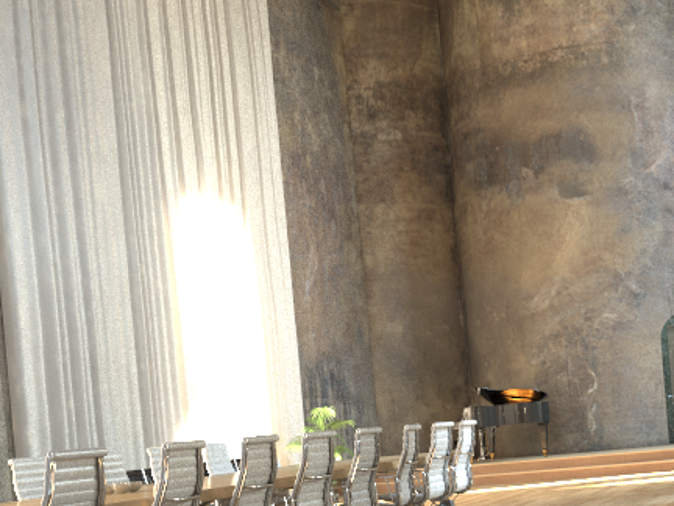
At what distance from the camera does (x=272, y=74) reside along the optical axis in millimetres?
22452

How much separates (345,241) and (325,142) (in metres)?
1.76

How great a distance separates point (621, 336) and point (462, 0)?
687cm

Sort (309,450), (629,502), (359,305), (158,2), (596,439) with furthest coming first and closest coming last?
(359,305) → (596,439) → (158,2) → (629,502) → (309,450)

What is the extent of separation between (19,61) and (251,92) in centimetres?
626

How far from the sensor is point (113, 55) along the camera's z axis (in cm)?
1759

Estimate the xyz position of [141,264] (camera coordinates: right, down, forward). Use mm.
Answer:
(-2412, 170, 17380)

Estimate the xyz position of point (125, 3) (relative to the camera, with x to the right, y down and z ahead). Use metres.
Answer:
(-2.62, -3.04, 18.16)

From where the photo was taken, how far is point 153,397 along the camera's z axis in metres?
17.1

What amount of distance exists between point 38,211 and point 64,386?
6.26 feet

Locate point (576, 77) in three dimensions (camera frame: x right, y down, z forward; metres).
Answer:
(4.19, -3.02, 24.54)

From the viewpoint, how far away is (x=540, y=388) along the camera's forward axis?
24.3 metres

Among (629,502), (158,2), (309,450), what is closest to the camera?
(309,450)

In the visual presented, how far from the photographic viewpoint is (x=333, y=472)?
902 centimetres

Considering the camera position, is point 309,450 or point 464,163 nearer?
point 309,450

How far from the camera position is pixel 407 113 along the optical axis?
26544mm

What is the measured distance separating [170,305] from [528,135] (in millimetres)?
9238

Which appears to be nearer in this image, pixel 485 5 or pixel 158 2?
pixel 158 2

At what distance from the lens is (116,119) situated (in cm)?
1748

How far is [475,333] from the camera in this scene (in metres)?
25.8

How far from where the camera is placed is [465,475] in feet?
38.6

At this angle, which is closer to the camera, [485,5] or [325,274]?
[325,274]

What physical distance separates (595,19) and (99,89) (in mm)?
10708
